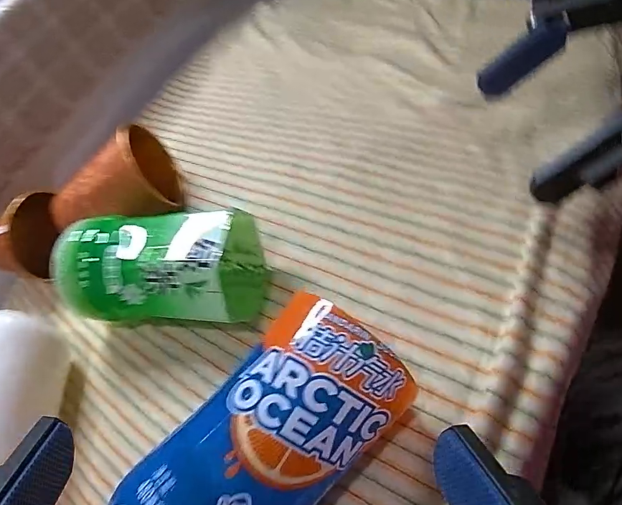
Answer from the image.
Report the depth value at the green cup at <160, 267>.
20.5 cm
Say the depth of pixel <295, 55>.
37.7 cm
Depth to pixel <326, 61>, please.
35.8 cm
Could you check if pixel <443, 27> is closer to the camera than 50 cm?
yes
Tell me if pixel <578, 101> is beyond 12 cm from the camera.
yes
